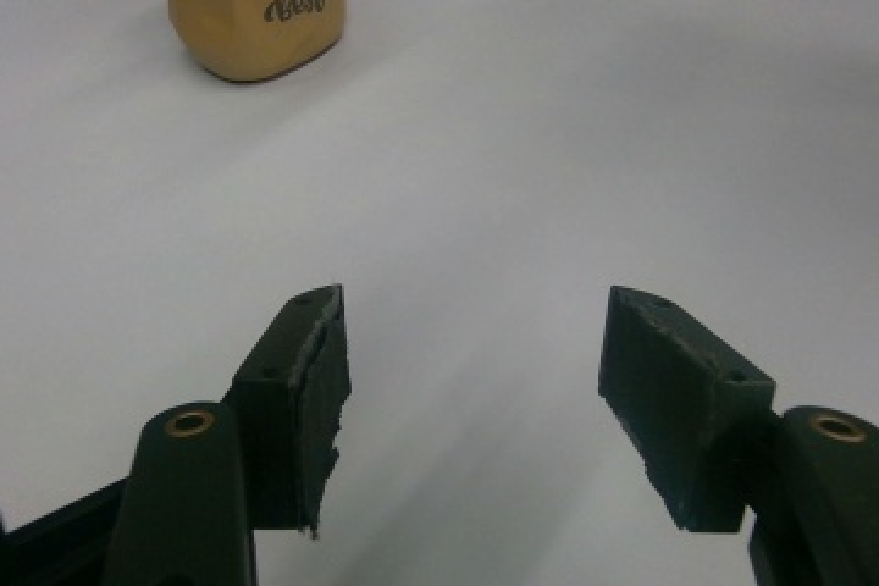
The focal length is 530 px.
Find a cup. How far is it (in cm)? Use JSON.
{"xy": [257, 35], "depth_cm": 24.1}
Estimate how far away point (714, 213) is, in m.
0.23
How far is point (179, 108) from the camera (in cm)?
25.2
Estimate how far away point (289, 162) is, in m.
0.23
